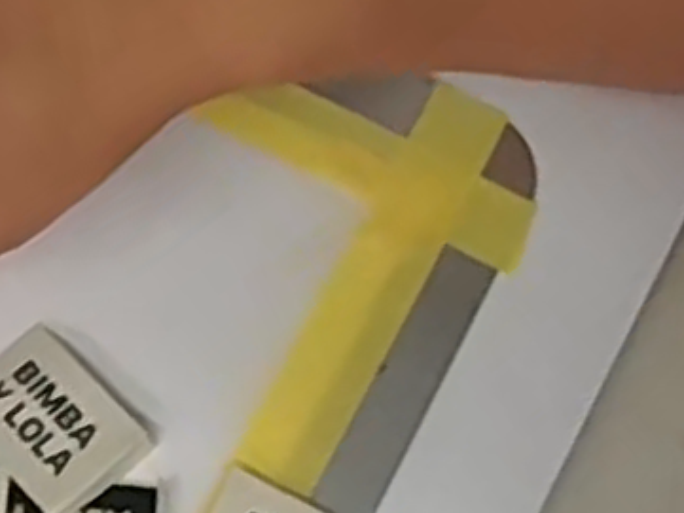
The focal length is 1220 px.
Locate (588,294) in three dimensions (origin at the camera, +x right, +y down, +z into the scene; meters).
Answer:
(0.072, 0.011, 0.366)

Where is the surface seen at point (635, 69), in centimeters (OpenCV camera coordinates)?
(7.9, -5.0, 33.7)

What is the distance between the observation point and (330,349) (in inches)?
13.69

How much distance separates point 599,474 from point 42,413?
0.160 meters

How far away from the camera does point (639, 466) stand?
0.359 m

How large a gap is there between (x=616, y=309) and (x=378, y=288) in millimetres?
71

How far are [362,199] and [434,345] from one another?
0.049 metres

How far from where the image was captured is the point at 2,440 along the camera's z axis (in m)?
0.324

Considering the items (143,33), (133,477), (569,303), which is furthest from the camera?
(569,303)

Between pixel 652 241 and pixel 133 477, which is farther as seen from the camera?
pixel 652 241

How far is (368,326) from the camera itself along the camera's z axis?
35.0 cm

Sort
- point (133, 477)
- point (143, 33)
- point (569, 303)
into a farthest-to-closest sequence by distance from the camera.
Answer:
point (569, 303), point (133, 477), point (143, 33)

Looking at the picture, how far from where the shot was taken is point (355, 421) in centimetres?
34.0

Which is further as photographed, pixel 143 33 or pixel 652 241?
pixel 652 241

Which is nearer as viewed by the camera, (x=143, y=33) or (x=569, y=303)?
(x=143, y=33)

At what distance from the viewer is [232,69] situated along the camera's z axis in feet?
0.954

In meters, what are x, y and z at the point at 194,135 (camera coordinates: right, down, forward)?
(-0.046, -0.038, 0.375)

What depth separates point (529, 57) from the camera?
12.75 inches

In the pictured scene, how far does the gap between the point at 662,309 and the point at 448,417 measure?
0.076 m

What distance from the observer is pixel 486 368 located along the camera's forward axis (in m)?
0.354

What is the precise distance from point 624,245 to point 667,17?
72mm

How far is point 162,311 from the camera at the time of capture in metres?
0.351

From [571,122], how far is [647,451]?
0.333 ft
